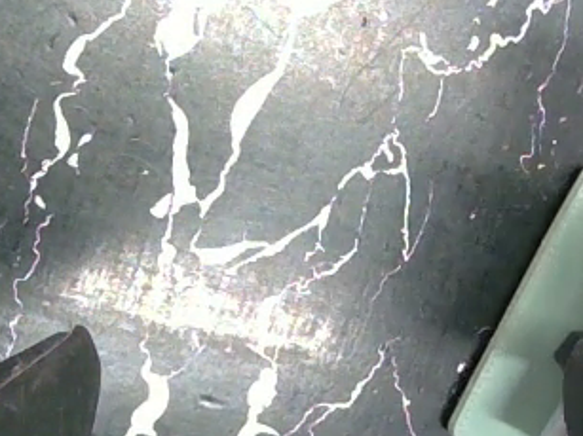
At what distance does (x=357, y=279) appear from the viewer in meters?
0.255

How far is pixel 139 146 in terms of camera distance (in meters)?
0.224

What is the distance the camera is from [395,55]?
0.243 meters

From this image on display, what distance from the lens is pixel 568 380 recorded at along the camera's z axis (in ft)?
0.468

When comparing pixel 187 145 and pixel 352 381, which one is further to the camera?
pixel 352 381

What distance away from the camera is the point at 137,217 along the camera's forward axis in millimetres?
227

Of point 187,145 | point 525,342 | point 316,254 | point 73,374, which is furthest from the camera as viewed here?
point 525,342

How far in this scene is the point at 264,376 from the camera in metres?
0.251

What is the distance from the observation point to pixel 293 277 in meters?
0.247

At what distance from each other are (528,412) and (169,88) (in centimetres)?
17.1

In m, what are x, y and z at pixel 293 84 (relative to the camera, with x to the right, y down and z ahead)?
(0.001, -0.037, 0.234)

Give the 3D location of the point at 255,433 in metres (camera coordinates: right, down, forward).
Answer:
(-0.011, 0.067, 0.254)

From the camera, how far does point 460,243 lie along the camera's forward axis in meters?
0.265

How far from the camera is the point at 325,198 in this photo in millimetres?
245

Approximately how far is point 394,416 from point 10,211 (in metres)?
0.138

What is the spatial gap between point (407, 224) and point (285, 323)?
49 mm

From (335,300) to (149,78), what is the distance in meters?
0.087

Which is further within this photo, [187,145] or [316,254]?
[316,254]

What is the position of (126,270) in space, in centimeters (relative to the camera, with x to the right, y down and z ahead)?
(-4.5, 1.5, 22.9)

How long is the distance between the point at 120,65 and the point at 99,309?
67mm

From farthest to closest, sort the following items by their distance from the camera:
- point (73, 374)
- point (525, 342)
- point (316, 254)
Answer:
point (525, 342) → point (316, 254) → point (73, 374)

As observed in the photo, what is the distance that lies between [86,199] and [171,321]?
4.3cm

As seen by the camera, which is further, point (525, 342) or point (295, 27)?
point (525, 342)
